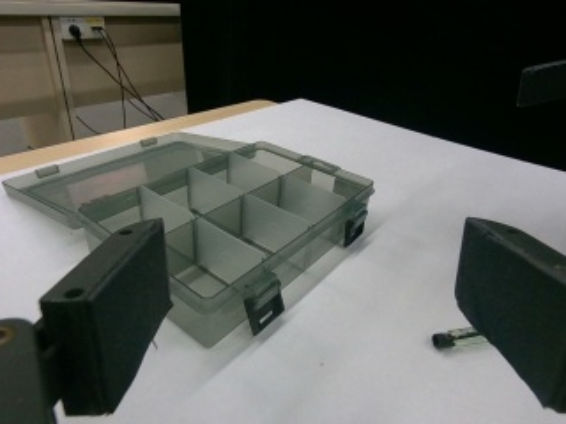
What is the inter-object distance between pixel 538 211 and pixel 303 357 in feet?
1.03

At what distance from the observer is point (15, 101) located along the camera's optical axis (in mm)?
1290

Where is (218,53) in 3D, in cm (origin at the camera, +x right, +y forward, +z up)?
(-22.0, 130.8, 54.0)

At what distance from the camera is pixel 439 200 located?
392 mm

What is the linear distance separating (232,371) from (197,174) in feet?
0.55

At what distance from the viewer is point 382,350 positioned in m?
0.22

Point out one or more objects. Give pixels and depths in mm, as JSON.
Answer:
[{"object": "vial", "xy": [455, 338], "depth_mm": 229}, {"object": "box", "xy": [227, 219], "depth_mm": 287}]

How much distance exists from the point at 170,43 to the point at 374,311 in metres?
1.62

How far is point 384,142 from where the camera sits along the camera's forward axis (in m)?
0.53

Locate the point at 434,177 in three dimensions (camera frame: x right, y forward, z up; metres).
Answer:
(0.173, 0.439, 0.039)

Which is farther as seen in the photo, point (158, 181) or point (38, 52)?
point (38, 52)

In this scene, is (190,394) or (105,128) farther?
(105,128)

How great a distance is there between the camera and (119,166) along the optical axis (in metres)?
0.39

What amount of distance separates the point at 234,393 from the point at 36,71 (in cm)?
148.6

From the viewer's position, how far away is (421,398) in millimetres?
199

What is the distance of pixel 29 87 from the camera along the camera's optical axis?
1.30 meters

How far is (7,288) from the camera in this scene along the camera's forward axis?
24.1 cm

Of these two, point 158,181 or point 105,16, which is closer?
point 158,181
